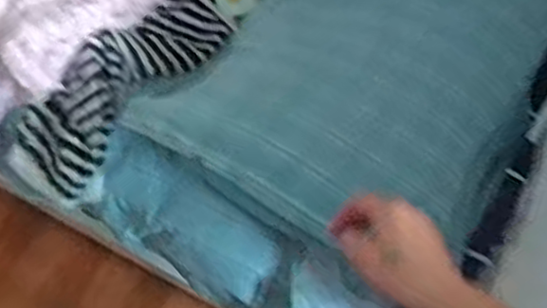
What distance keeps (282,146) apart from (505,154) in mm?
295

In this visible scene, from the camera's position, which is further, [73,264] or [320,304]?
[73,264]

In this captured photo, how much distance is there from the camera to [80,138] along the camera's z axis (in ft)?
2.94

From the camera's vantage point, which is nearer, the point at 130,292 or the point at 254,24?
the point at 254,24

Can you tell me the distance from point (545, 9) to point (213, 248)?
1.807 feet

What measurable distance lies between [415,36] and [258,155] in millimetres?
264

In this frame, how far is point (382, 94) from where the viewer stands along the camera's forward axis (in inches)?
34.26

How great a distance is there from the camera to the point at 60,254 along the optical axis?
1.36m

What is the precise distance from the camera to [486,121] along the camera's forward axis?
3.026 ft

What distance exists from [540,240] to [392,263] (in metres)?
0.33

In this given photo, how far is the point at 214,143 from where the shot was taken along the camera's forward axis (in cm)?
84.6

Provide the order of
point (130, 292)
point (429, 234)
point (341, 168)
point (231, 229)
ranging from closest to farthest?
point (429, 234) < point (341, 168) < point (231, 229) < point (130, 292)

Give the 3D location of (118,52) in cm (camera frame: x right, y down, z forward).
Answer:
(-20.6, -13.5, 93.7)

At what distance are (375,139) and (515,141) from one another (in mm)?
213

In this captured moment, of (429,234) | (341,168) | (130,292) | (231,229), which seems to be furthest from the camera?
(130,292)

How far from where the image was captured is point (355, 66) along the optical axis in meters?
0.88

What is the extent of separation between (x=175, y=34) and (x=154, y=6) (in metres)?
0.05

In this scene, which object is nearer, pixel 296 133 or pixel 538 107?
pixel 296 133

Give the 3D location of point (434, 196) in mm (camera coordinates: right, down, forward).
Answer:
(187, 48, 855)

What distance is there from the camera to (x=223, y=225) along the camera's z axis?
0.92 metres

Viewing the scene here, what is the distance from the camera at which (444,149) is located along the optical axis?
2.876ft

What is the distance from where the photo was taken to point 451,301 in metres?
0.54

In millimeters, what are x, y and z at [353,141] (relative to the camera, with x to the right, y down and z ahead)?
(92, -15, 841)
